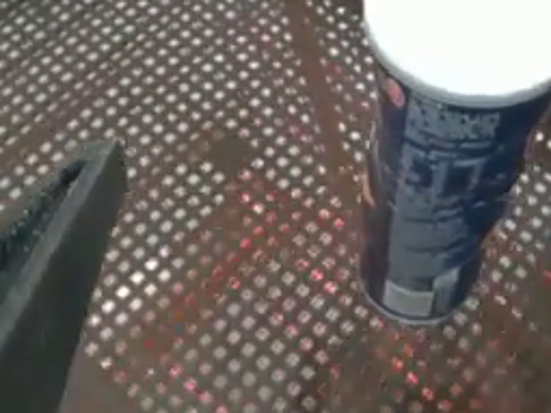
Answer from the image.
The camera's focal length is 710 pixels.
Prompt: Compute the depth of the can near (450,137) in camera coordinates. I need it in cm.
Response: 23.4

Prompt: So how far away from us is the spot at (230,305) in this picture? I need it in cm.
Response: 41.1

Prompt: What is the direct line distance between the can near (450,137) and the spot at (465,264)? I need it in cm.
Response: 11.0

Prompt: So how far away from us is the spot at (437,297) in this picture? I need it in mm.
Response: 359

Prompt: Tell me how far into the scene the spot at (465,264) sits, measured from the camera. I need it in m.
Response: 0.327

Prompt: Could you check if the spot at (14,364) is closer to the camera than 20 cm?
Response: Yep.

